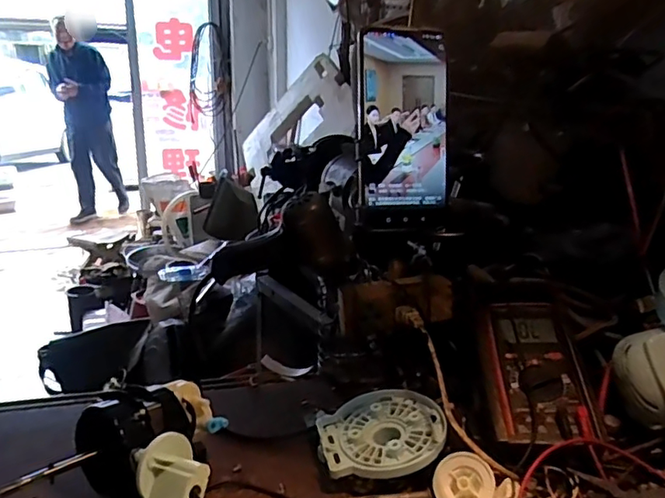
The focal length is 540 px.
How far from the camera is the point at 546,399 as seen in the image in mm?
553

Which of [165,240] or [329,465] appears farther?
[165,240]

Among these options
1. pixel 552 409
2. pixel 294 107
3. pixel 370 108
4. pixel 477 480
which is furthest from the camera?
pixel 294 107

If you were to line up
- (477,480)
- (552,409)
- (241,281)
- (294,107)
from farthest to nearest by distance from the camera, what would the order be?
(294,107) > (241,281) > (552,409) > (477,480)

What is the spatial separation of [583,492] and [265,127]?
231.1 cm

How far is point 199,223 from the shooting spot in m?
2.682

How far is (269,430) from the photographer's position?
22.80 inches

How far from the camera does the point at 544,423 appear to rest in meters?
0.532

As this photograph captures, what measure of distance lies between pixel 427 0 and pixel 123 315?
72.27 inches

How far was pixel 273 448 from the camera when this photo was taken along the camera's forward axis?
55.2cm

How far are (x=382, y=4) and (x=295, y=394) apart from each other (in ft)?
6.722

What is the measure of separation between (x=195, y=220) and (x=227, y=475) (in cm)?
227.6

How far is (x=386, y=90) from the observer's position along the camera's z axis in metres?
0.437

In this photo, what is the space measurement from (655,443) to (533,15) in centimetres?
113.6

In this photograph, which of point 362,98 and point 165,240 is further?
point 165,240

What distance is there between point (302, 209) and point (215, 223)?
181.2 cm

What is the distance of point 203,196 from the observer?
8.483ft

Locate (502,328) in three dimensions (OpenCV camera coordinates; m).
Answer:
(0.194, 0.091, 0.622)

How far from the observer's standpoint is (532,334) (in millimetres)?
611

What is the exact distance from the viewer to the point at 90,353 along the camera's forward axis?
200.3cm

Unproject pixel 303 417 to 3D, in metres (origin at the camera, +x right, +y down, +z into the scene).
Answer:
(-0.033, 0.189, 0.608)

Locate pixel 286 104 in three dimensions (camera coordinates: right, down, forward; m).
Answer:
(-0.219, -0.686, 2.571)
